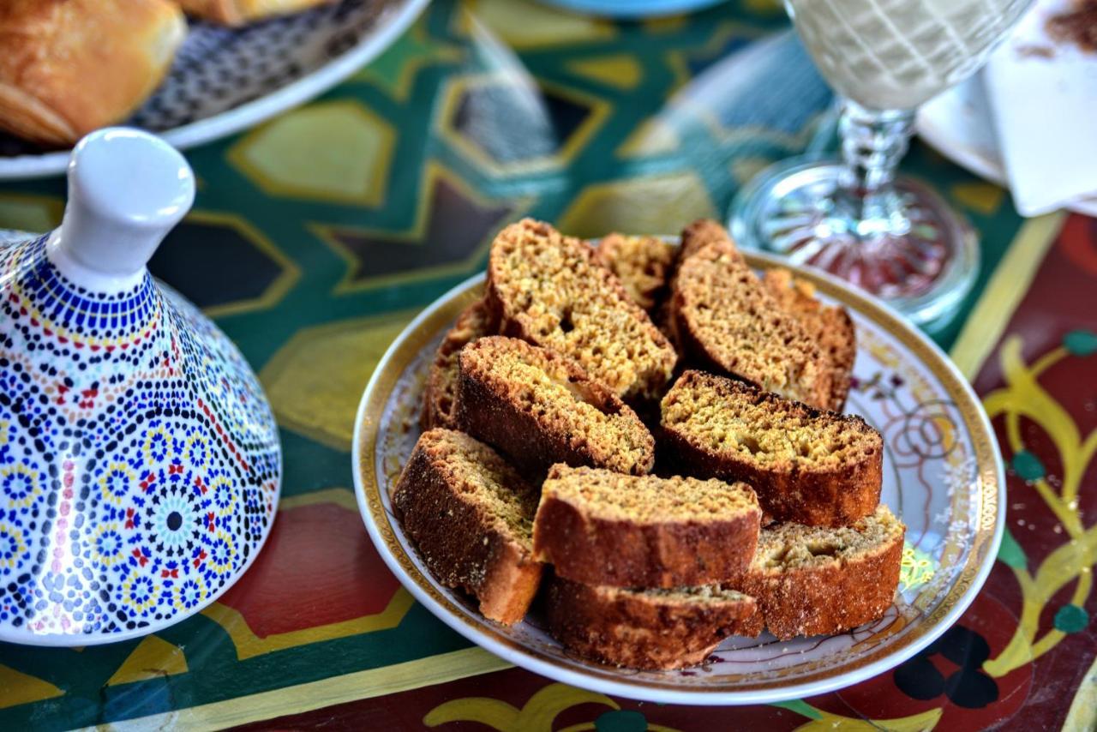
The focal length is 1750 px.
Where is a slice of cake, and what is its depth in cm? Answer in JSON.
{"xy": [643, 529], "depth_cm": 43.2}
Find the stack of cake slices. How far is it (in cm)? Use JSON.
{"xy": [650, 453], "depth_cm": 46.5}
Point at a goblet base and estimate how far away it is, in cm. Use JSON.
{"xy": [862, 235], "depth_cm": 60.6}
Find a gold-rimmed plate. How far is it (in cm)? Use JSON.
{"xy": [761, 666], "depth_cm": 44.4}
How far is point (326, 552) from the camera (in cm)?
49.7
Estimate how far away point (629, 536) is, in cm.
43.2
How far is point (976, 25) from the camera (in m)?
0.523
